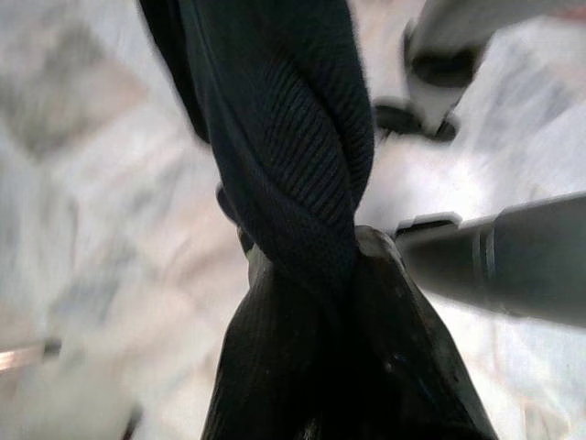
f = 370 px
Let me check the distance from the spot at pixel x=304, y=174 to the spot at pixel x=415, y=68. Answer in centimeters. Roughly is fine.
My estimate is 43 cm.
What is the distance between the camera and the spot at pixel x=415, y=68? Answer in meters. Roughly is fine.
0.43 m from the camera.
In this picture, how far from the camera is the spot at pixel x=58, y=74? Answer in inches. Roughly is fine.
Depth: 33 in.
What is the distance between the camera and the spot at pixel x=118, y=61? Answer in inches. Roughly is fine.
About 33 in.
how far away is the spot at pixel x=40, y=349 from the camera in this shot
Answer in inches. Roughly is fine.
32 in.
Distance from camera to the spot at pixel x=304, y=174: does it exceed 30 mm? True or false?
true
